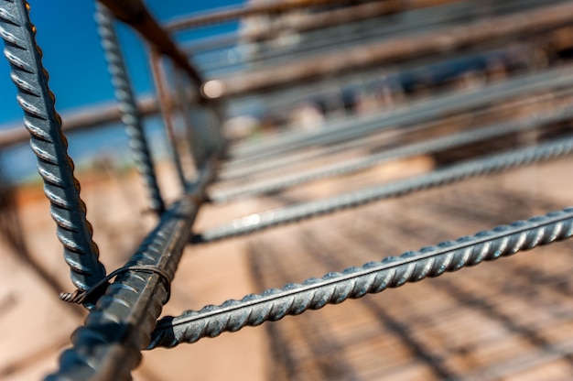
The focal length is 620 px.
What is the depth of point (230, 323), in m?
0.238
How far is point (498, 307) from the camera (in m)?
0.503
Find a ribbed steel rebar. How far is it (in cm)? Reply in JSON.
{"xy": [128, 106], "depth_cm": 36.9}
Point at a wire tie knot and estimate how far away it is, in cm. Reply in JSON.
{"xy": [104, 280], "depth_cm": 23.2}
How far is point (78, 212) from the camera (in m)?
0.234
